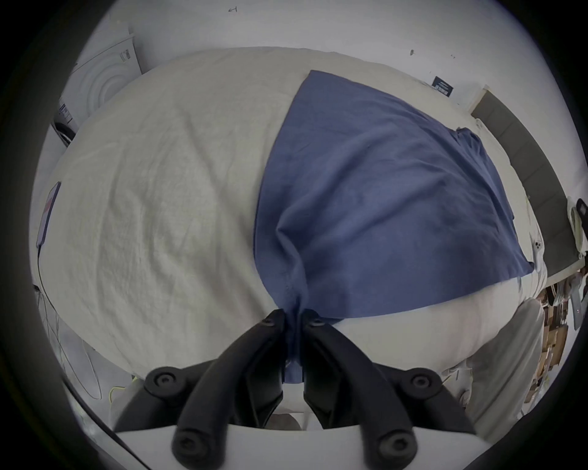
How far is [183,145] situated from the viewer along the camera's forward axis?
0.541ft

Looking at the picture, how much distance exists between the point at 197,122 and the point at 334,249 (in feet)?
0.788

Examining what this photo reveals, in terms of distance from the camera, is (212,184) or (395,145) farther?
(395,145)

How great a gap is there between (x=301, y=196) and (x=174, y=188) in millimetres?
127

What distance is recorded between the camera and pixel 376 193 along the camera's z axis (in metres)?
0.159

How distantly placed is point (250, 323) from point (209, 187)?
4.88 inches

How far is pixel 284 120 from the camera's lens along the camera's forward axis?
19.2cm

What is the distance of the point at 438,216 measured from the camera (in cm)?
16.6

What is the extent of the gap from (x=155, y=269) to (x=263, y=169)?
135mm

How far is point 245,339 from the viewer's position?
71 mm

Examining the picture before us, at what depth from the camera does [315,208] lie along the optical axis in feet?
0.483

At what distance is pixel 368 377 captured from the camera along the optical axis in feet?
0.147

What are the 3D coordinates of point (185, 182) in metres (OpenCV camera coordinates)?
(-0.109, -0.053, 0.146)

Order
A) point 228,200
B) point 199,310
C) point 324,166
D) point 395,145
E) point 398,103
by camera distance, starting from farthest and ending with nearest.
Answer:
point 398,103, point 395,145, point 324,166, point 228,200, point 199,310

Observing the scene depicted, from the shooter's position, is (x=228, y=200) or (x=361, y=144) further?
(x=361, y=144)

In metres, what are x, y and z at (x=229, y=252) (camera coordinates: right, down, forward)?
(-0.050, 0.013, 0.128)

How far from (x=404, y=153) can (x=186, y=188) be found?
271mm

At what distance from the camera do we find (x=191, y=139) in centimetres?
17.0

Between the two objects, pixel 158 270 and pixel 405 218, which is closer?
pixel 158 270

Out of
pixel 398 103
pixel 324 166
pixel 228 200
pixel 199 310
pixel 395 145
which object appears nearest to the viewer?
pixel 199 310

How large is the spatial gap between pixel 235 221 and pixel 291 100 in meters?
0.216

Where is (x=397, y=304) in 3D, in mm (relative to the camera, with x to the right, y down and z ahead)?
(96, 65, 136)

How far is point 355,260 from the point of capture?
13.9 centimetres
